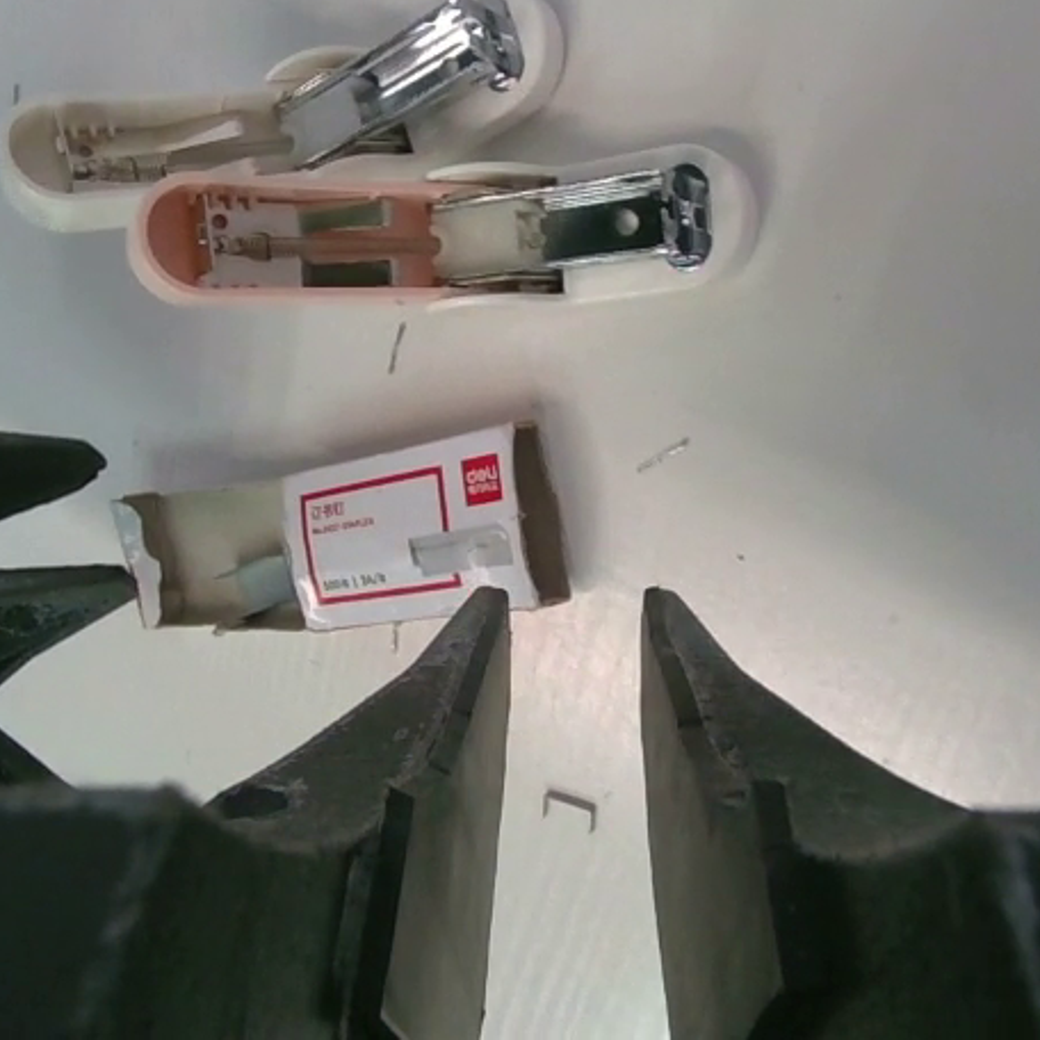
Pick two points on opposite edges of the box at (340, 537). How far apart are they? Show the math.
Actual size: about 3.6 cm
Edges: (327, 468), (356, 622)
Size in pixels = sqrt((356 - 327)^2 + (622 - 468)^2) = 157 px
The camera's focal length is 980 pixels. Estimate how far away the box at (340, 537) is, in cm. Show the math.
Depth = focal length * actual size / size in pixels = 980 * 3.6 / 157 = 22.5 cm
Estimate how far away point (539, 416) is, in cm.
21.1
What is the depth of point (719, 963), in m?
0.062
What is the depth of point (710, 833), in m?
0.067
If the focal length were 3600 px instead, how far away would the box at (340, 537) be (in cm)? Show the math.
Depth = focal length * actual size / size in pixels = 3600 * 3.6 / 157 = 82.5 cm
